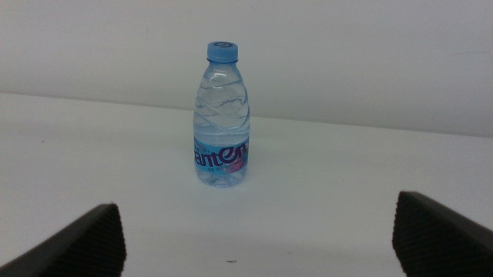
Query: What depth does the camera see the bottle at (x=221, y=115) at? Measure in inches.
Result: 14.1 in
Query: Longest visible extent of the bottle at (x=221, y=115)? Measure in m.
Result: 0.164 m
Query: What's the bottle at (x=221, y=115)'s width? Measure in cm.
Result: 5.9 cm
